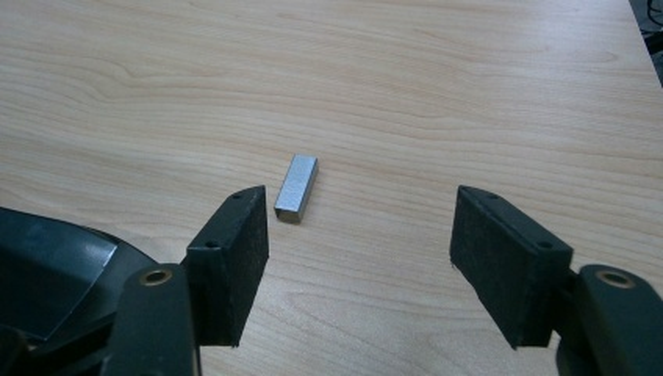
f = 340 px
the staple strip near (x=297, y=187) depth (from camera): 170 mm
the staple strip near (x=297, y=187) major axis length: 37 mm
required jaw opening for the staple strip near (x=297, y=187): 14 mm
